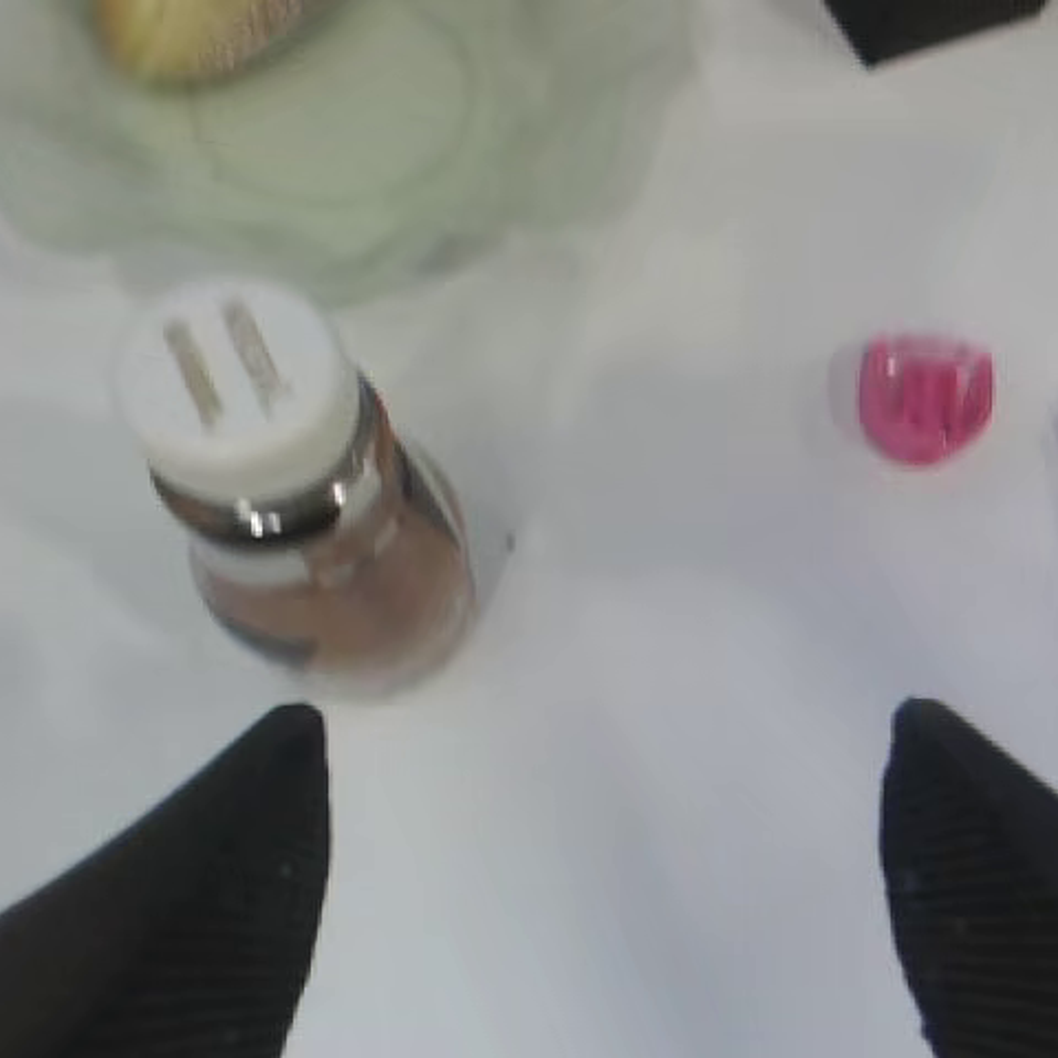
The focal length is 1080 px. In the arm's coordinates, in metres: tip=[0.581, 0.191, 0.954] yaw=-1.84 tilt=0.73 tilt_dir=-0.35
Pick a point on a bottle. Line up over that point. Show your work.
Bottle: at (329, 556)
Going straight down, the gripper lands at: (543, 850)
Error right in the image ≈ -0.043 m
Error up in the image ≈ 0.043 m
Image right, in the arm's axes = (cos(yaw), sin(yaw)) = (cos(-1.84), sin(-1.84)) = (-0.266, -0.964)
Image up, in the arm's axes = (-sin(yaw), cos(yaw)) = (0.964, -0.266)
Move = error right · image right + error up · image up = -0.043 · (-0.266, -0.964) + 0.043 · (0.964, -0.266) = (0.053, 0.030) m
Goal = tip + move = (0.581, 0.191) + (0.053, 0.030) = (0.634, 0.221) m
Length of the move = √(0.053² + 0.030²) = 0.061 m
Already lined up (within 0.02 m)? 0.061 ≥ 0.02, so no
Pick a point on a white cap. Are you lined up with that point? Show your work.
White cap: at (236, 375)
Going straight down, the gripper lands at: (543, 850)
Error right in the image ≈ -0.052 m
Error up in the image ≈ 0.057 m
Image right, in the arm's axes = (cos(yaw), sin(yaw)) = (cos(-1.84), sin(-1.84)) = (-0.266, -0.964)
Image up, in the arm's axes = (-sin(yaw), cos(yaw)) = (0.964, -0.266)
Move = error right · image right + error up · image up = -0.052 · (-0.266, -0.964) + 0.057 · (0.964, -0.266) = (0.069, 0.035) m
Goal = tip + move = (0.581, 0.191) + (0.069, 0.035) = (0.650, 0.226) m
Length of the move = √(0.069² + 0.035²) = 0.077 m
Lined up (within 0.02 m)? 0.077 ≥ 0.02, so no
